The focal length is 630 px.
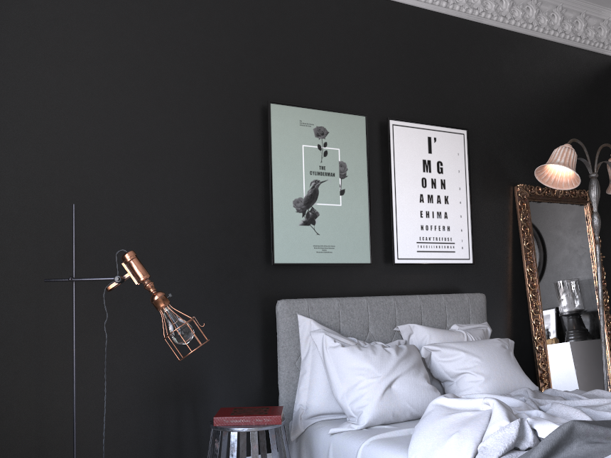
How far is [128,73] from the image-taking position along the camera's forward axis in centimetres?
376

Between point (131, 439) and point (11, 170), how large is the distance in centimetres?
164

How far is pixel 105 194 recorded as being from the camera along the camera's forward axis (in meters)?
3.61

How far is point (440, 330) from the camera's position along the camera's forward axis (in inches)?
170

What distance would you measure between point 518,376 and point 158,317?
7.48 ft

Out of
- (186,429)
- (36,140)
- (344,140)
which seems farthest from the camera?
(344,140)

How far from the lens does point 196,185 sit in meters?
3.89

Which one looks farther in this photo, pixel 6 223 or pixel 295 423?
pixel 295 423

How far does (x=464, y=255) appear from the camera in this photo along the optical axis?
16.0 ft

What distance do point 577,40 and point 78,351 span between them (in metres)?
5.05

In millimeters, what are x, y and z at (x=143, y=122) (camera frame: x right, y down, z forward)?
(-963, -634, 3771)

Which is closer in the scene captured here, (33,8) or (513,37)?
(33,8)

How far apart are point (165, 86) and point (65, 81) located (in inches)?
22.9

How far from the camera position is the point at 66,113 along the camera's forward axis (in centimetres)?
356

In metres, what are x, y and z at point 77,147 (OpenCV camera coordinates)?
(-1.29, -0.46, 3.57)

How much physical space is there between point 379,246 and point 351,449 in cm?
169

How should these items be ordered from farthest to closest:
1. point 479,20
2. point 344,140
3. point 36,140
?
point 479,20, point 344,140, point 36,140

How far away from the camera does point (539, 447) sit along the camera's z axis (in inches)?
91.2

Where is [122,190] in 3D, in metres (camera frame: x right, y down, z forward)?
(-1.06, -0.22, 3.66)

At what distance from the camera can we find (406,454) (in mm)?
2891

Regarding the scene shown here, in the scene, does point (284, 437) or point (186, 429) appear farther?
point (186, 429)

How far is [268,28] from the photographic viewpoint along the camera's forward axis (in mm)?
4268

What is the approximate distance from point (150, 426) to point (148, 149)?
1625 mm
